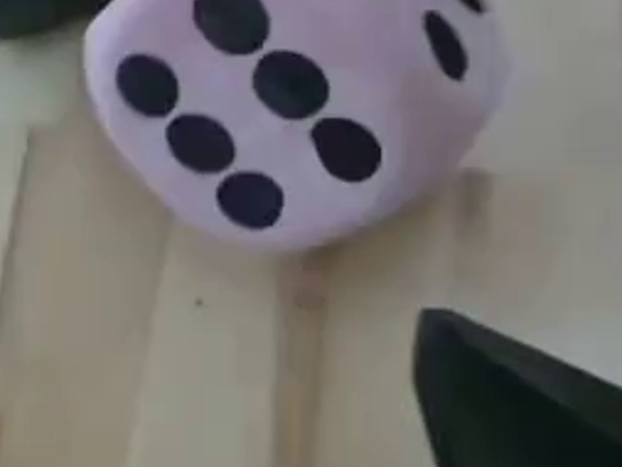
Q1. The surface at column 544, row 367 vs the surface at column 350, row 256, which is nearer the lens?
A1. the surface at column 544, row 367

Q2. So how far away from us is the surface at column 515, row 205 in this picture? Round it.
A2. 26 cm

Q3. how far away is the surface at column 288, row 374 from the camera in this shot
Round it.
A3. 25 cm

